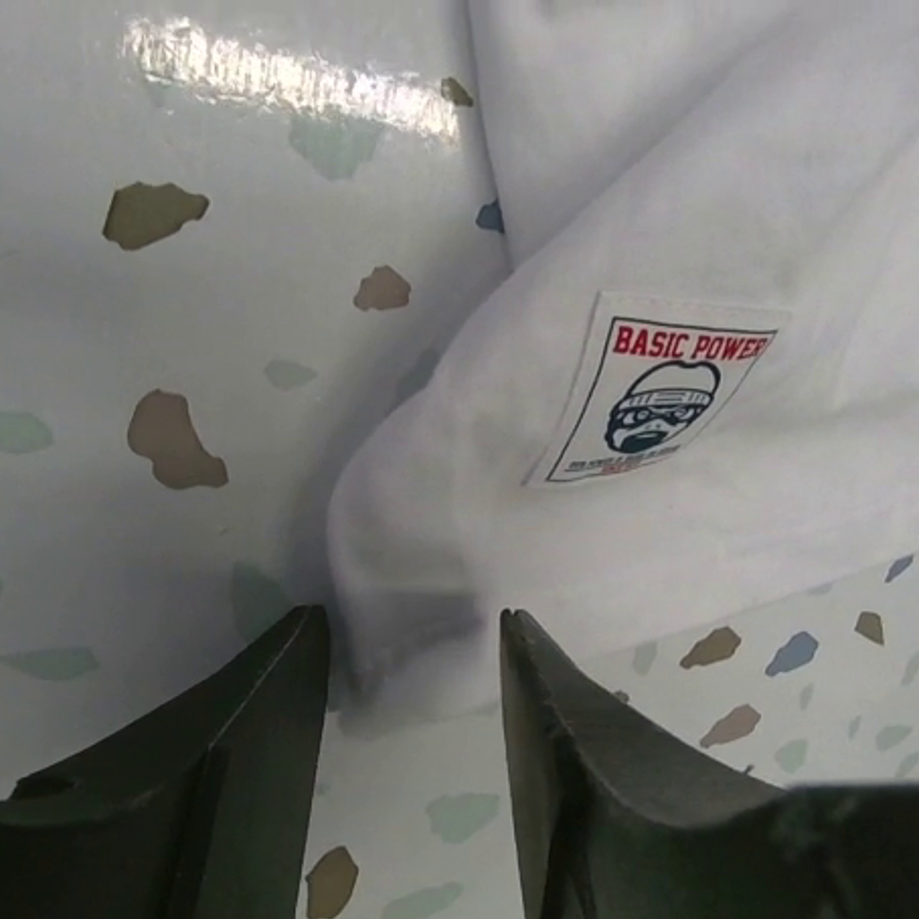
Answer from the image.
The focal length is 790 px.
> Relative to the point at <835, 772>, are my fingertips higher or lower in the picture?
higher
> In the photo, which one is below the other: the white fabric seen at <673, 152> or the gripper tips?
the gripper tips
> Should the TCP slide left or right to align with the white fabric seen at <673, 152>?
right
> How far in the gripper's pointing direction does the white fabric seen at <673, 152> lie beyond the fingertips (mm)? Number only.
41
